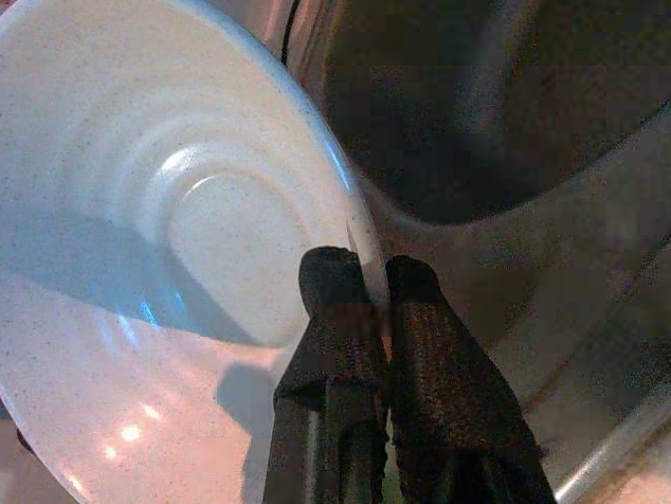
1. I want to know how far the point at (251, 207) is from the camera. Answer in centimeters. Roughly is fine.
13 cm
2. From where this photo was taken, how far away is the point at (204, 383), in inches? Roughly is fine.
6 in
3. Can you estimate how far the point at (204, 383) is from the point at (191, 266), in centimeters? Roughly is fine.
4 cm
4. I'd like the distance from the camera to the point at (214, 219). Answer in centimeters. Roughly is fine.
14 cm
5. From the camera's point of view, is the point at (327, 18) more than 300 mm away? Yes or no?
yes
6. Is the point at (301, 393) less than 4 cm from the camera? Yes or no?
no
